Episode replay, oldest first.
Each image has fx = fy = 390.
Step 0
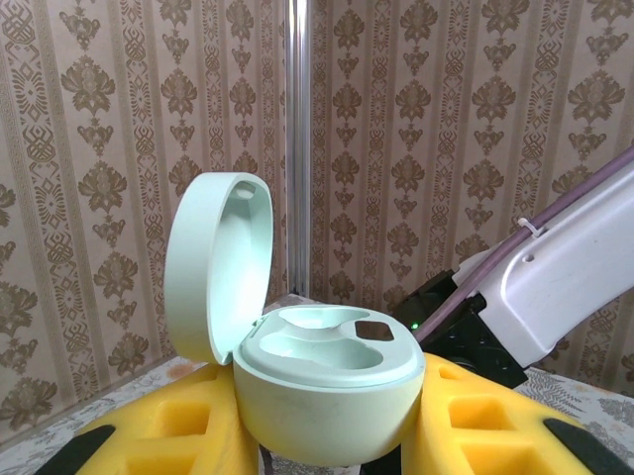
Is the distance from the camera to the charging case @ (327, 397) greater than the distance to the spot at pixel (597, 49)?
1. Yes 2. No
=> 2
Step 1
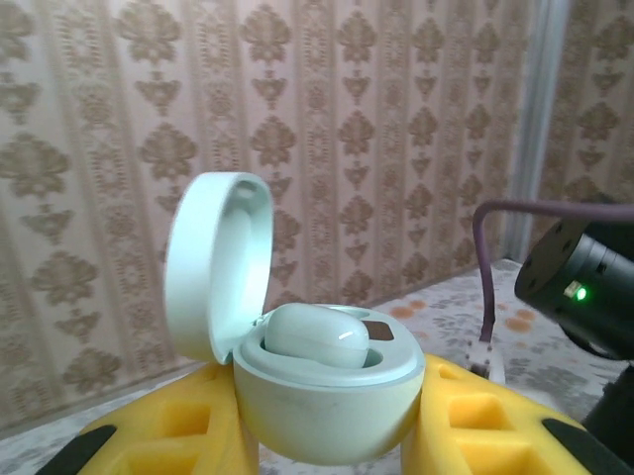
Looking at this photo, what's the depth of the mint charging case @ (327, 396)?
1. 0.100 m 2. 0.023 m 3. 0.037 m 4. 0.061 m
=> 4
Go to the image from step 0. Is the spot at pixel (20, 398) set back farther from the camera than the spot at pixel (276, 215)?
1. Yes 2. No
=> 2
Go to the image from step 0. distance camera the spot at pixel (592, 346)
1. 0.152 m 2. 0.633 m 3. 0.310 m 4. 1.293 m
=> 2
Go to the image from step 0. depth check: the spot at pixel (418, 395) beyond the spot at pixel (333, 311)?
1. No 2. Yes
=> 1
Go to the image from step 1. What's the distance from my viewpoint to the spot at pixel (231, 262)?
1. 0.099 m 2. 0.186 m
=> 1
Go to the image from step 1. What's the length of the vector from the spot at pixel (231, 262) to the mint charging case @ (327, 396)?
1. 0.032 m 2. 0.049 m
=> 2
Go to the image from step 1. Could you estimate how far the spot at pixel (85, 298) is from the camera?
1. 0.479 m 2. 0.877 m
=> 1
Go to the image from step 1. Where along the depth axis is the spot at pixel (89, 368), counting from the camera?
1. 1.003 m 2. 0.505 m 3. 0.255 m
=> 2
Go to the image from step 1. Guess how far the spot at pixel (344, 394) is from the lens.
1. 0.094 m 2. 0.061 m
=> 2
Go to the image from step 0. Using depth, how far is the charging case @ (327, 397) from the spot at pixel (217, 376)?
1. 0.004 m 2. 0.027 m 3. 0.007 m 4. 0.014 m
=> 2
